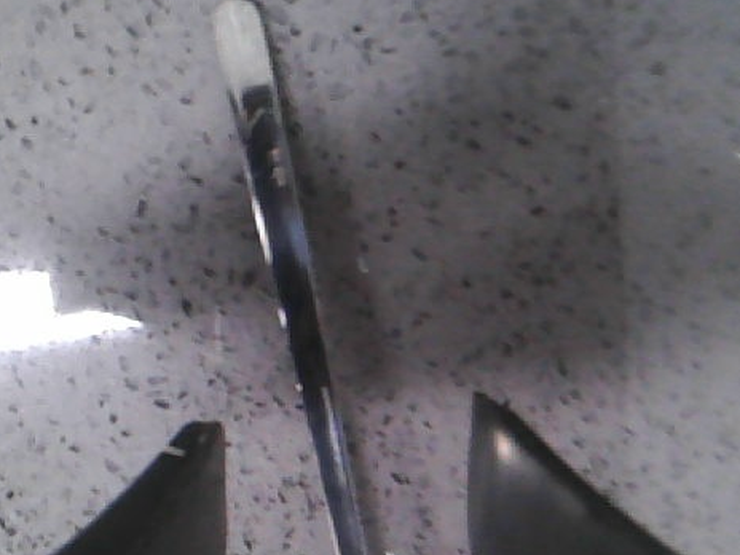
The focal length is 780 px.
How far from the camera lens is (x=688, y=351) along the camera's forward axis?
6.53 inches

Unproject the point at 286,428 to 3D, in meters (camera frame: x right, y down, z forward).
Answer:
(-0.017, 0.031, 0.159)

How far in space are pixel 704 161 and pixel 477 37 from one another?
0.051 metres

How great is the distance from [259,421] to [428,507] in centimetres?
4.1

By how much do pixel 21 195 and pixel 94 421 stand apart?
46mm

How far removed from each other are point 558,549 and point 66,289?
0.340 ft

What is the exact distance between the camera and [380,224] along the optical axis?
0.496ft

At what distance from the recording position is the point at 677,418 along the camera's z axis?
16.9cm

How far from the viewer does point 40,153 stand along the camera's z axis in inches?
5.50

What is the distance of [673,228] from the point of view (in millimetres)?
159

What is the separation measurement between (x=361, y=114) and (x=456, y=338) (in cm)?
4.9

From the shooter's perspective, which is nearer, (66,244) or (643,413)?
(66,244)

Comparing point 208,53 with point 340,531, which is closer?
point 208,53

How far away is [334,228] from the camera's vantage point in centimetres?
15.0

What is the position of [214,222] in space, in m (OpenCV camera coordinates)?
(-0.029, -0.010, 0.147)

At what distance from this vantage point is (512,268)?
15.7cm

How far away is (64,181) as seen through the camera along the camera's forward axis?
0.464 feet

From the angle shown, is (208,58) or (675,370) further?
(675,370)

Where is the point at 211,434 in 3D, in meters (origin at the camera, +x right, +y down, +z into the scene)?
(-0.022, 0.022, 0.108)

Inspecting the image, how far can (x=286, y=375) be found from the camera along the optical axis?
15.6cm
